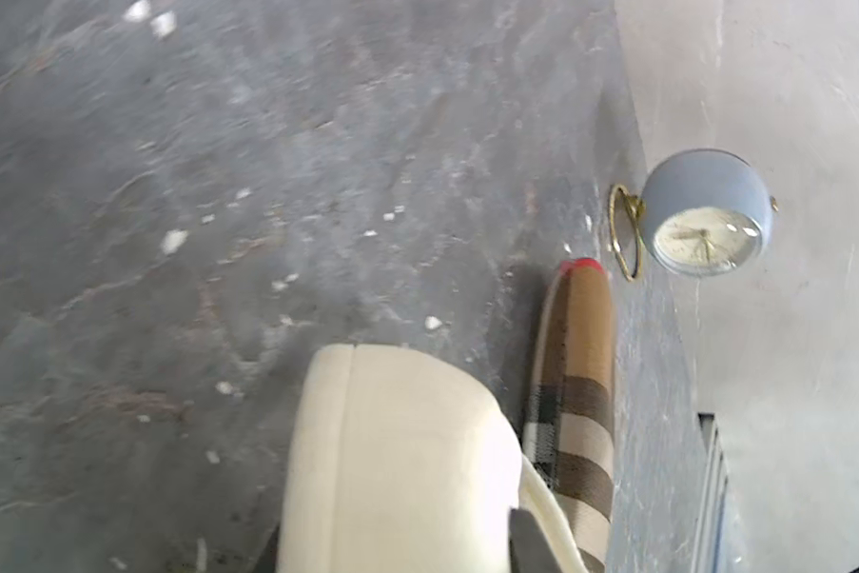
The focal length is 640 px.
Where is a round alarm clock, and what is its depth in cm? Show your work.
Location: (704, 207)
Endpoints: (688, 150), (696, 276)
Apparent span = √((696 - 688)² + (276 - 150)²) = 126 px
Actual span ≈ 9.1 cm
Depth = focal length × actual span / apparent span = 640 × 9.1 / 126 = 46.2 cm
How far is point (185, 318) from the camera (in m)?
0.158
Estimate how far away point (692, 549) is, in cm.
55.4
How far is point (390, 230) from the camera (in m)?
0.235
